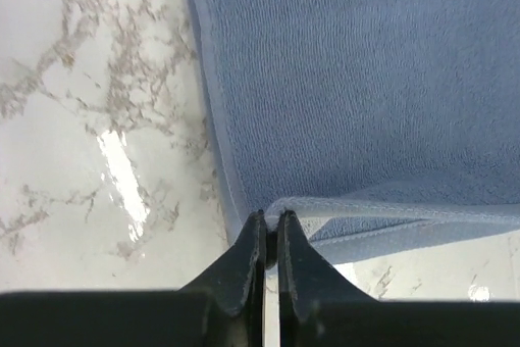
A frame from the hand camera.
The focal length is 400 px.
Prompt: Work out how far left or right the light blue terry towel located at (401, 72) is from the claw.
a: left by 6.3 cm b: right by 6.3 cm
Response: b

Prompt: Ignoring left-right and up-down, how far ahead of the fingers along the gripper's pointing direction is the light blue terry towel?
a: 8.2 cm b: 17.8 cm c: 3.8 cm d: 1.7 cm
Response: a

